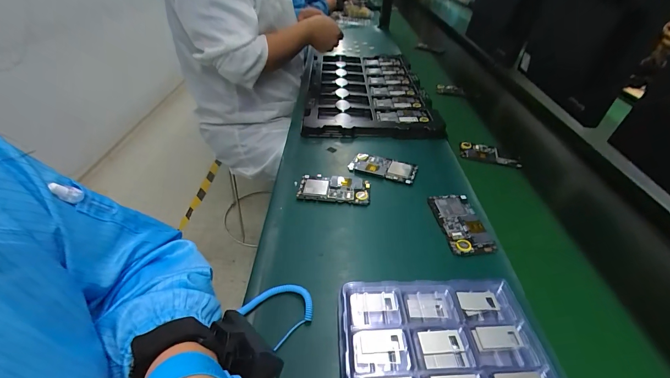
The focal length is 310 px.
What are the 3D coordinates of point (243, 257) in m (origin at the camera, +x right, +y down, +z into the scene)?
(-0.394, 0.292, 1.351)

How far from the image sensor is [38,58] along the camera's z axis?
848 millimetres

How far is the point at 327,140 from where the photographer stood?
2.294 feet

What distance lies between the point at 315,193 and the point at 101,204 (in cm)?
32.8

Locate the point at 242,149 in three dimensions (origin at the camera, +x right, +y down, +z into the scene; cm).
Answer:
(-28.1, -12.0, 95.8)

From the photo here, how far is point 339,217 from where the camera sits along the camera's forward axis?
1.683 ft

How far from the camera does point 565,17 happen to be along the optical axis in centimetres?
85.2

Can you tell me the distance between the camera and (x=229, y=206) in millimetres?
1563

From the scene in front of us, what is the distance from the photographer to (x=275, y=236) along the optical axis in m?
0.48

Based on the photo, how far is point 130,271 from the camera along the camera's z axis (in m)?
0.27

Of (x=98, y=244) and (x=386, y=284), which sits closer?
(x=98, y=244)

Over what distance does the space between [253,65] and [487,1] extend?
84.7 cm

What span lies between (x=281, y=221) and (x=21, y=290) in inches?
13.34

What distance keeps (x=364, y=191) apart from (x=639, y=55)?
0.59m

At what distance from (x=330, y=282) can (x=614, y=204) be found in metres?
0.71

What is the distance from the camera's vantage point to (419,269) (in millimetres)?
443

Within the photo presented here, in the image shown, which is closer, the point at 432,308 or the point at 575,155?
the point at 432,308

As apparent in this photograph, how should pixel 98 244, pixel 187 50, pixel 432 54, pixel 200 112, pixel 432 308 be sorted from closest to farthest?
pixel 98 244
pixel 432 308
pixel 187 50
pixel 200 112
pixel 432 54

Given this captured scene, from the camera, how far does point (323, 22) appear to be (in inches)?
33.27

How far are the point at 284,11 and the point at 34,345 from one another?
92.3 cm

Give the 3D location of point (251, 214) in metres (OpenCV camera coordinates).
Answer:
(-0.392, 0.120, 1.476)

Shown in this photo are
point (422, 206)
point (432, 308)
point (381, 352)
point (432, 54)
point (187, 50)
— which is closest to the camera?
point (381, 352)

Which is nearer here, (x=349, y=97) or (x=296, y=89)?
(x=349, y=97)
